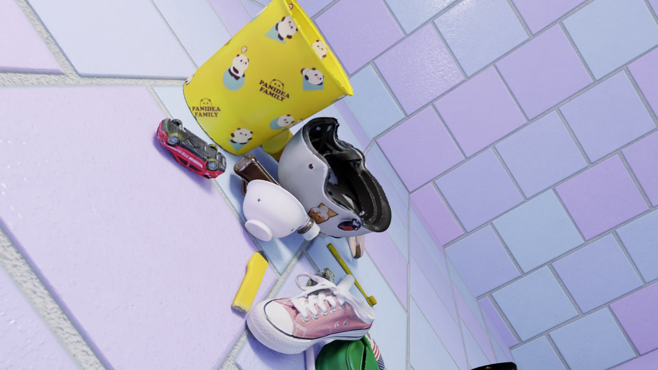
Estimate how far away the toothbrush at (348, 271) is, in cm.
111.1
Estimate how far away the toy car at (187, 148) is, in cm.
72.4
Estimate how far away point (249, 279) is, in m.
0.691
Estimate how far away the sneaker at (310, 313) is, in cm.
70.1
